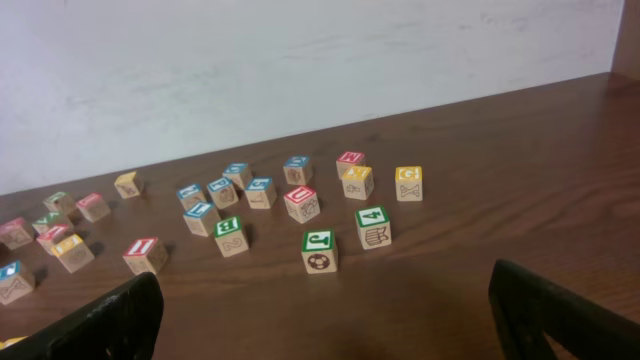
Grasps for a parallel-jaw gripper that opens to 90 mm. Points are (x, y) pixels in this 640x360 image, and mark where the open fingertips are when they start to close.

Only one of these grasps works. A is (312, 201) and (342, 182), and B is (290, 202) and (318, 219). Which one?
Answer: B

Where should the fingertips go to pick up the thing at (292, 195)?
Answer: [[287, 220], [320, 199]]

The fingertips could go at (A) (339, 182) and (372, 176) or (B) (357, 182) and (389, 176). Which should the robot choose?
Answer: A

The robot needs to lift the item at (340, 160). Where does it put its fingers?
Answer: [[336, 193], [379, 180]]

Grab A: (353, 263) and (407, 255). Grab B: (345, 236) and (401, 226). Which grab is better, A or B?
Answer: B

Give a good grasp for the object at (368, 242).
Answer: [[349, 237], [399, 229]]

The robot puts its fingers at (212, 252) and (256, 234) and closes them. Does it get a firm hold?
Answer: Yes

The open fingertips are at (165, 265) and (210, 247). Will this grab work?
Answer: No

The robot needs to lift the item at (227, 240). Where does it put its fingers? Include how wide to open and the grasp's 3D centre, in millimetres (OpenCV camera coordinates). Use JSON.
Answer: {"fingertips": [[212, 249], [256, 234]], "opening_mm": 52, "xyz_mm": [-95, 74, 376]}

